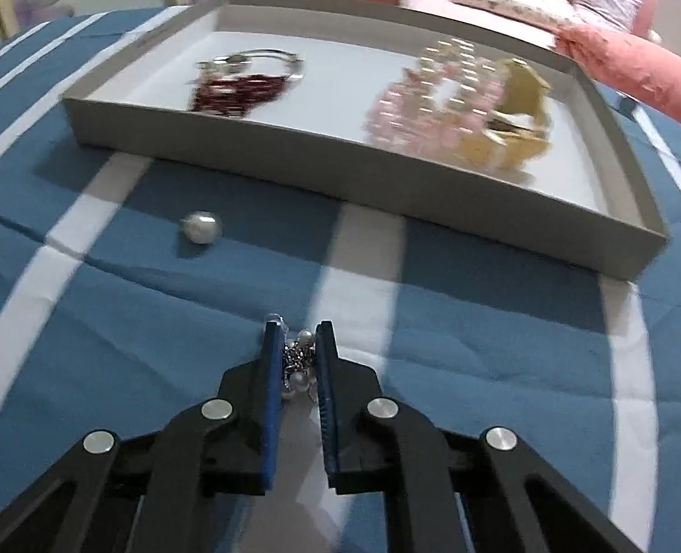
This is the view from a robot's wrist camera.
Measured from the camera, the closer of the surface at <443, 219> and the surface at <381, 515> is the surface at <381, 515>.
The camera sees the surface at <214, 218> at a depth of 158 mm.
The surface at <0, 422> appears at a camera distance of 95 mm.
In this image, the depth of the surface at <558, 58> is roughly 245 mm.
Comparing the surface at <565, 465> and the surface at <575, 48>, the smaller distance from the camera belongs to the surface at <565, 465>.
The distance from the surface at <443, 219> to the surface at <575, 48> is 1384 mm.
